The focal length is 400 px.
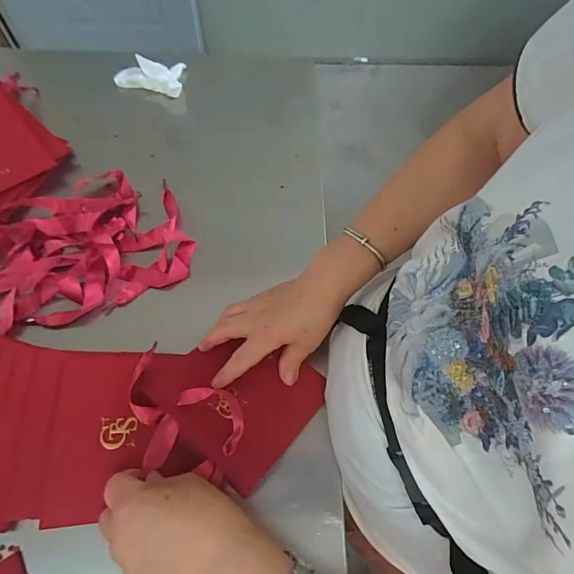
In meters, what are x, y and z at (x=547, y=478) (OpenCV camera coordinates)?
(0.111, 0.082, 0.167)

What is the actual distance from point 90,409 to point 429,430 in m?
0.295

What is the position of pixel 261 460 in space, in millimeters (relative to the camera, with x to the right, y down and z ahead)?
(-24, 162, 369)

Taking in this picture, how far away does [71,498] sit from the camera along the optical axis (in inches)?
12.95

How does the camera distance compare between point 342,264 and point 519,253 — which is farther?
point 342,264

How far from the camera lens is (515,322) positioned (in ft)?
0.628

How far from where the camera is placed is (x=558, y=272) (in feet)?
0.595

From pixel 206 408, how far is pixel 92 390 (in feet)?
0.347

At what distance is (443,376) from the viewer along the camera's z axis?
251mm

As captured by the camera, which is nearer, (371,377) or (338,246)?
(371,377)

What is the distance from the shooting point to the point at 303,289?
379 millimetres

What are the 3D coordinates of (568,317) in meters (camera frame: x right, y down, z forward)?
(0.124, 0.013, 0.173)

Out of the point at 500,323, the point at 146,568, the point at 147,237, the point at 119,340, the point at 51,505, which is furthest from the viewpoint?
the point at 119,340

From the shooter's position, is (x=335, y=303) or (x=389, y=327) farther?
(x=335, y=303)

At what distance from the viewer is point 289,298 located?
0.383m

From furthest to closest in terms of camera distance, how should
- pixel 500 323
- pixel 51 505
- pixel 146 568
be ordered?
pixel 51 505, pixel 146 568, pixel 500 323

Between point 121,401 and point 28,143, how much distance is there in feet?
1.294

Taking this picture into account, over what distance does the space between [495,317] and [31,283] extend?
0.469m

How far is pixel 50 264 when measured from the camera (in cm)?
46.2

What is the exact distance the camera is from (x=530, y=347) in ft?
0.599

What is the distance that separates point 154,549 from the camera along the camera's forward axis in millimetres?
266

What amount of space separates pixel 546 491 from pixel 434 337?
11.3 cm

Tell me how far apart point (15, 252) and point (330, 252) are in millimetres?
381
